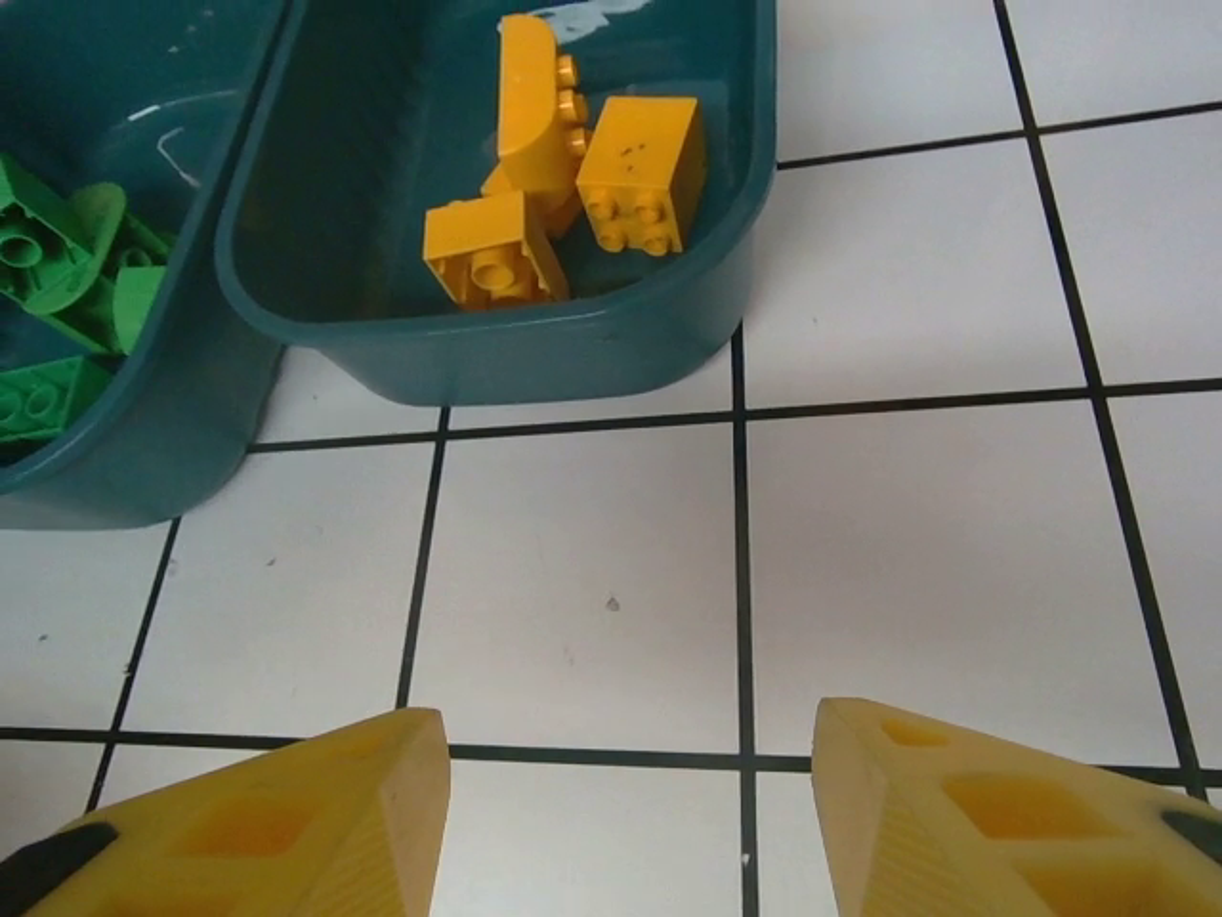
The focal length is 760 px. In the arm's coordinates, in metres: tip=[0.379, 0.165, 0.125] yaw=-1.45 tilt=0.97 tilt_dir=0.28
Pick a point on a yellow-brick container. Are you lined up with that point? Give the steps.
Yellow-brick container: pixel (575, 365)
Where the gripper would land if lowered straight down: (729, 806)
Gap right in the image ≈ -0.030 m
Gap up in the image ≈ 0.112 m
Image right, in the arm's axes = (cos(yaw), sin(yaw)) = (cos(-1.45), sin(-1.45)) = (0.121, -0.993)
Image up, in the arm's axes = (-sin(yaw), cos(yaw)) = (0.993, 0.121)
Move = gap right × image right + gap up × image up = -0.030 × (0.121, -0.993) + 0.112 × (0.993, 0.121) = (0.108, 0.043) m
Goal = tip + move = (0.379, 0.165) + (0.108, 0.043) = (0.487, 0.208) m
Distance to move = √(0.108² + 0.043²) = 0.116 m
Lined up (within 0.02 m)? 0.116 ≥ 0.02, so no
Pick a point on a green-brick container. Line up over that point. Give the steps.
Green-brick container: pixel (155, 449)
Where the gripper would land if lowered straight down: (729, 806)
Gap right in the image ≈ -0.161 m
Gap up in the image ≈ 0.101 m
Image right, in the arm's axes = (cos(yaw), sin(yaw)) = (cos(-1.45), sin(-1.45)) = (0.121, -0.993)
Image up, in the arm's axes = (-sin(yaw), cos(yaw)) = (0.993, 0.121)
Move = gap right × image right + gap up × image up = -0.161 × (0.121, -0.993) + 0.101 × (0.993, 0.121) = (0.081, 0.172) m
Goal = tip + move = (0.379, 0.165) + (0.081, 0.172) = (0.460, 0.337) m
Distance to move = √(0.081² + 0.172²) = 0.190 m
Already lined up (within 0.02 m)? 0.190 ≥ 0.02, so no
